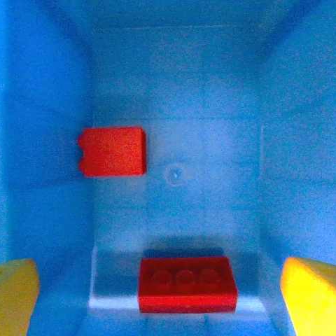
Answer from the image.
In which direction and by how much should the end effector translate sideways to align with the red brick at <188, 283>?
Right 2.0 cm.
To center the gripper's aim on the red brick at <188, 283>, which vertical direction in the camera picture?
Down.
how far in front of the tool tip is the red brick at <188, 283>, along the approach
5.6 cm.
